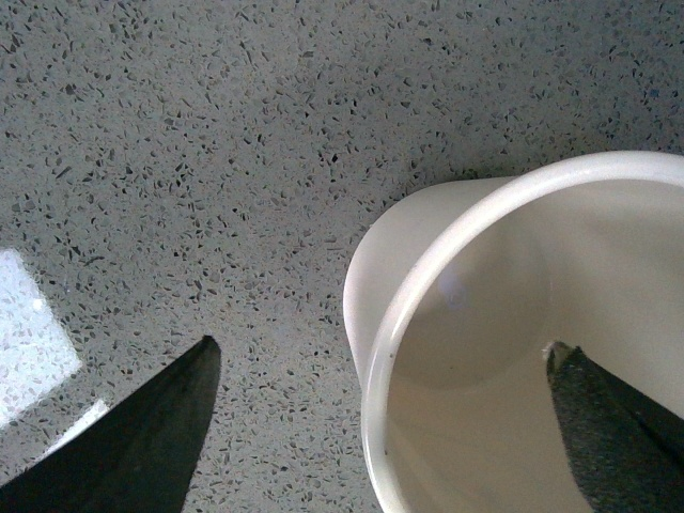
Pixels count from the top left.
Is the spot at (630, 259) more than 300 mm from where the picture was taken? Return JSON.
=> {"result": false}
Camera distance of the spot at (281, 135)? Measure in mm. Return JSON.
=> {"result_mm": 146}
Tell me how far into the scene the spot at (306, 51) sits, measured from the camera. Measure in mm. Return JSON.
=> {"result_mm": 143}
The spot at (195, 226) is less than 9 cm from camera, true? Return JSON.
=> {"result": false}
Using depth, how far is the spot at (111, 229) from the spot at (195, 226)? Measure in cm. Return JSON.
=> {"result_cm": 2.8}
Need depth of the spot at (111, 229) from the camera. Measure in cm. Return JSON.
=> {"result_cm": 14.4}
